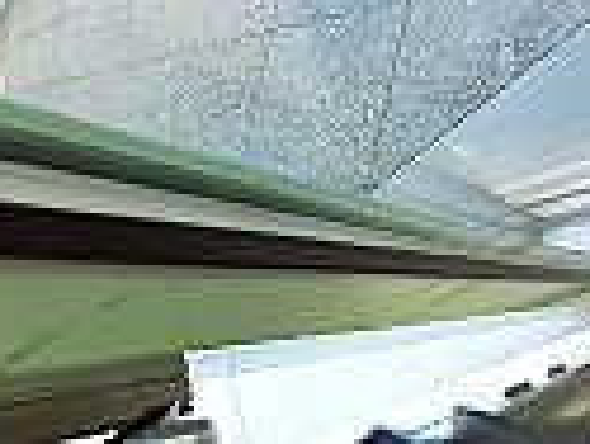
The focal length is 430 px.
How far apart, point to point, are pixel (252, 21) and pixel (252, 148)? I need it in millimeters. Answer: 434 millimeters
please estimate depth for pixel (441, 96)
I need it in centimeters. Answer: 108.2 centimeters
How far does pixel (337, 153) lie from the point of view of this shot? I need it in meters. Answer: 1.253 meters
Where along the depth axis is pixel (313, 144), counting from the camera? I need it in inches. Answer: 51.0 inches
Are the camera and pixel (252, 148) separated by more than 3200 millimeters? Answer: Nope
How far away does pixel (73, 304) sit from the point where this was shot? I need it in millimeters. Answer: 157 millimeters
